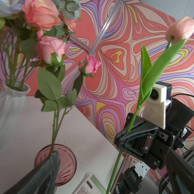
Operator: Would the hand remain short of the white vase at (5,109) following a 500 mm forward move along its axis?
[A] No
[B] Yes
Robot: [A]
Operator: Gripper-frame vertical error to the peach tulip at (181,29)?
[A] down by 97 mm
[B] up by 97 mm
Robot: [B]
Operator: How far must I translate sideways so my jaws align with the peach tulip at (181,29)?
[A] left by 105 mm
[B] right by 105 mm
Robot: [B]
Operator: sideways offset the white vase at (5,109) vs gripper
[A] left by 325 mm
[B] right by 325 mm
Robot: [A]
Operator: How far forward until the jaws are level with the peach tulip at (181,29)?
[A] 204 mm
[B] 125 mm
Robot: [B]
